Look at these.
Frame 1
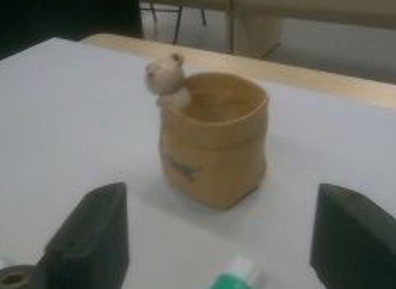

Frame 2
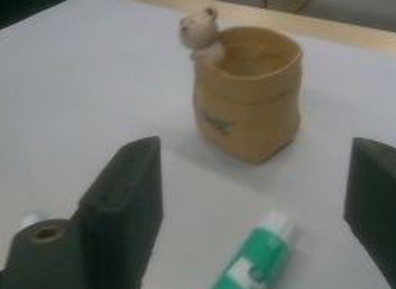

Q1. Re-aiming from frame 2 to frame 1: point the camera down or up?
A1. up

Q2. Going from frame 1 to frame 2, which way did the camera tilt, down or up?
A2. down

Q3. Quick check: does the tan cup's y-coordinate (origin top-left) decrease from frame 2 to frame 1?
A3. no

